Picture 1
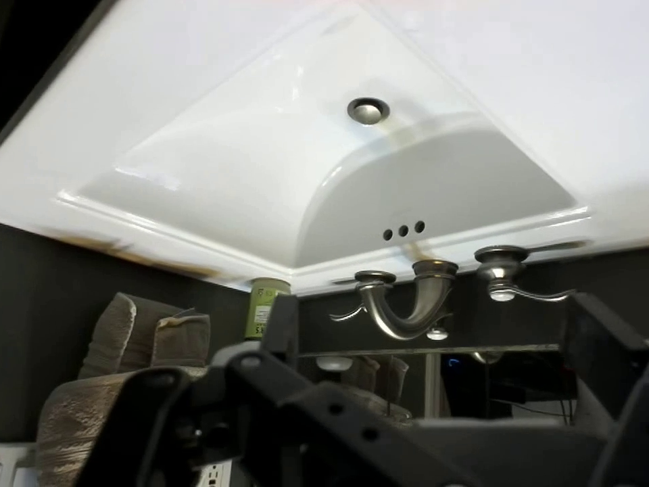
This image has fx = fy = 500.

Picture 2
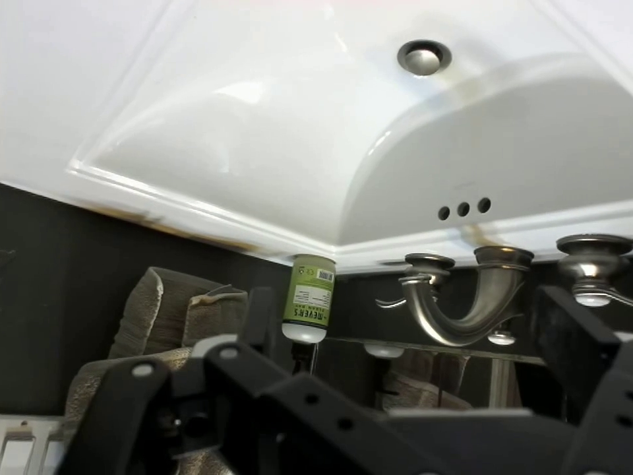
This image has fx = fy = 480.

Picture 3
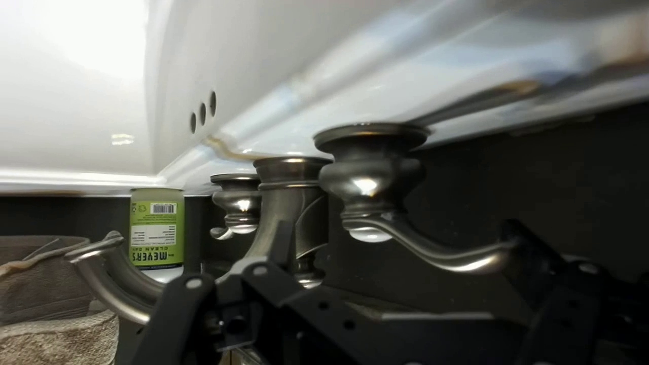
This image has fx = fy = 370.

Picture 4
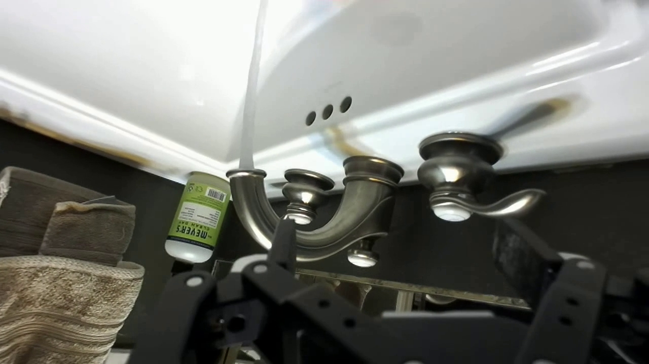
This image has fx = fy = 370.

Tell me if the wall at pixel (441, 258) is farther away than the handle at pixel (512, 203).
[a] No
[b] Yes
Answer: b
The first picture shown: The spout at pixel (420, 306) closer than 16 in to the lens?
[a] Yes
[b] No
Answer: b
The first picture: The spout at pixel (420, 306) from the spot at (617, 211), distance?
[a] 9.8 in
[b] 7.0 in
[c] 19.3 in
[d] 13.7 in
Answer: a
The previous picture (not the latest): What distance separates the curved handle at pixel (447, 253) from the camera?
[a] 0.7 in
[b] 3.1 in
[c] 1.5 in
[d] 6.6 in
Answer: d
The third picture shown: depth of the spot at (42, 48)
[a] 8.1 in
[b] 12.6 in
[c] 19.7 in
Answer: b
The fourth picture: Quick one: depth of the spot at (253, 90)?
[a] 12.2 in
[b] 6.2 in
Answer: a
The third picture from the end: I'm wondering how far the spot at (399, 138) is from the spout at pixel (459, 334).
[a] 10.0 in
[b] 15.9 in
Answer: a
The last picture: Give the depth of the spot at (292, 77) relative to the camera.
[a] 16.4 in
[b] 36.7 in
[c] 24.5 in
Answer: a
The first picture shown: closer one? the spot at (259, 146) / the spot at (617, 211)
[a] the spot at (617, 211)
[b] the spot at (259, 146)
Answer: a
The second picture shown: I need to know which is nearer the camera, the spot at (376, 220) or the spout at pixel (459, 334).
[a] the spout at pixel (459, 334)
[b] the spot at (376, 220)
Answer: a
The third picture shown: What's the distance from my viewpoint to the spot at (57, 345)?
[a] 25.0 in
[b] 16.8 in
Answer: b
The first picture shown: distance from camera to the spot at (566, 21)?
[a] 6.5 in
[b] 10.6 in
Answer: b
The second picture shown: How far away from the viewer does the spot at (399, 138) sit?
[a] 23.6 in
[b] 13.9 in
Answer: a
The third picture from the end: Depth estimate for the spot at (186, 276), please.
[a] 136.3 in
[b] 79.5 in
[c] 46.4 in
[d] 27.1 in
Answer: d
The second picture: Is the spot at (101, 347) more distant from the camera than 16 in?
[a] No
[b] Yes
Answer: b
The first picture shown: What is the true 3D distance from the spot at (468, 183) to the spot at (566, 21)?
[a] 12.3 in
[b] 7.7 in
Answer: a
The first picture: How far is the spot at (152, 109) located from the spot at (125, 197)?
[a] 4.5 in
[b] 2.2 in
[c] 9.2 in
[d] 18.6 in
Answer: c
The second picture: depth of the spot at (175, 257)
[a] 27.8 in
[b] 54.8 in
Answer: a
